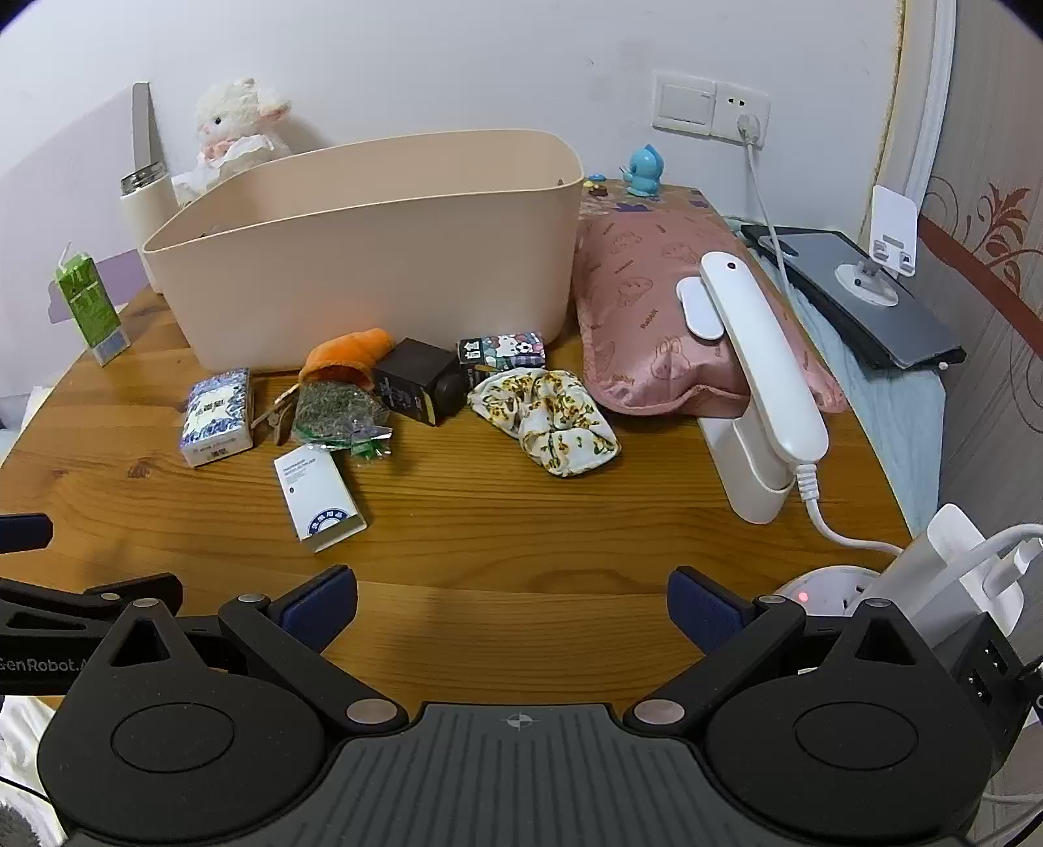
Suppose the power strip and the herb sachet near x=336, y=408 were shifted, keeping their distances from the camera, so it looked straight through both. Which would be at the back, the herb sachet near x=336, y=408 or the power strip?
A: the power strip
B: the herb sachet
B
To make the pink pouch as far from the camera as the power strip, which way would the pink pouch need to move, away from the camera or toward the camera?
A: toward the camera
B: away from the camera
A
